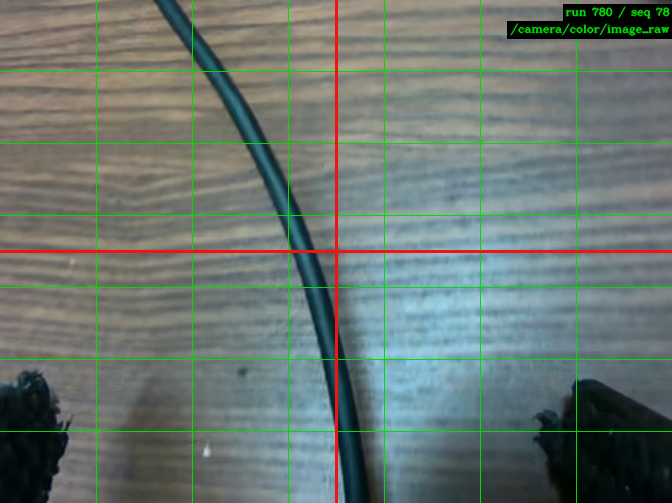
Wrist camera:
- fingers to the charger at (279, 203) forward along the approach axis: 1 inch
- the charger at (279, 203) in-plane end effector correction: 0 inches to the left, then 1 inch up
